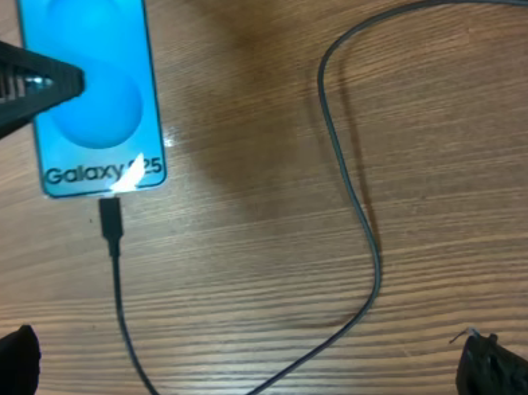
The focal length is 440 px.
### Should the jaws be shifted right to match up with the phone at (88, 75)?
nope

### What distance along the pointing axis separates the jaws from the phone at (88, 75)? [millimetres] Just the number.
177

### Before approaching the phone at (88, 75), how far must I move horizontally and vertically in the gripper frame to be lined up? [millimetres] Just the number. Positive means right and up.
-92, 31

